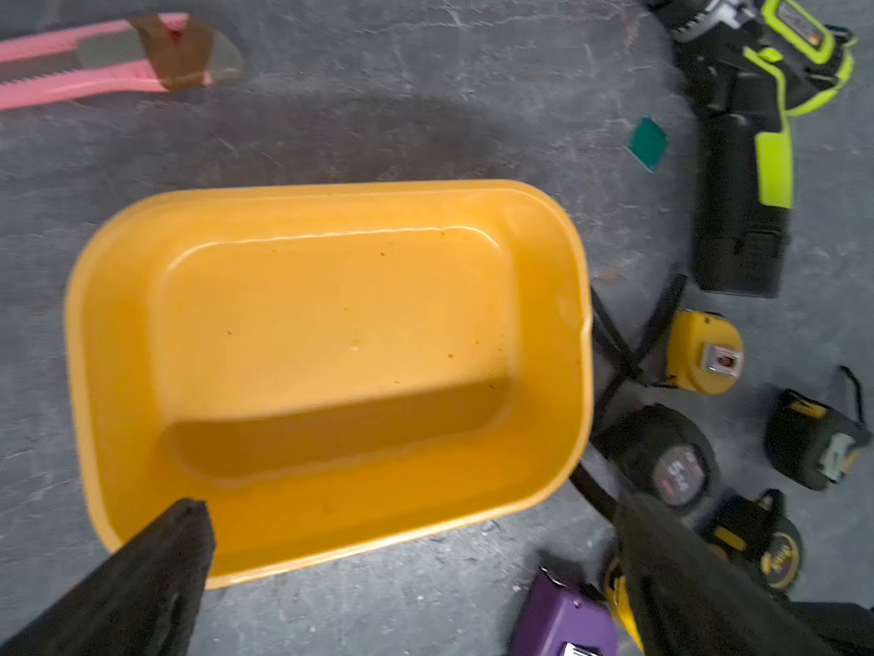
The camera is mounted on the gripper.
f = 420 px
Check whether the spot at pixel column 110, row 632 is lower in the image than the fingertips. Yes.
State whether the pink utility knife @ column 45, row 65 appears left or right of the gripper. Should be left.
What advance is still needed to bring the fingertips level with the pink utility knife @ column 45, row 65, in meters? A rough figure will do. Approximately 0.17 meters.
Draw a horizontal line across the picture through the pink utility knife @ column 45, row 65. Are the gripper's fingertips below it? Yes.
